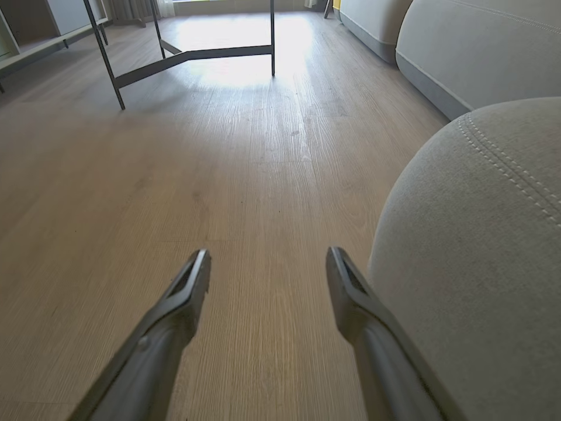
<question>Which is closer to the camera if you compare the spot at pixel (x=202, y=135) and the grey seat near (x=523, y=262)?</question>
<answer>The grey seat near (x=523, y=262).</answer>
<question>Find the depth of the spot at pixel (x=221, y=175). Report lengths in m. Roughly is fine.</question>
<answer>0.76 meters.</answer>
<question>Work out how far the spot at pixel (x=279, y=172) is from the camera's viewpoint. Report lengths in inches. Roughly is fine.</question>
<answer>30 inches.</answer>
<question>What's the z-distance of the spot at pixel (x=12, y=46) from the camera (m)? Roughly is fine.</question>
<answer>1.19 meters.</answer>
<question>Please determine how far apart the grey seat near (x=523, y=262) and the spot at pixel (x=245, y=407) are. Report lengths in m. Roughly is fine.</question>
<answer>0.36 meters.</answer>
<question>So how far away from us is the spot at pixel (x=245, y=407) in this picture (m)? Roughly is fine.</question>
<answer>0.37 meters.</answer>
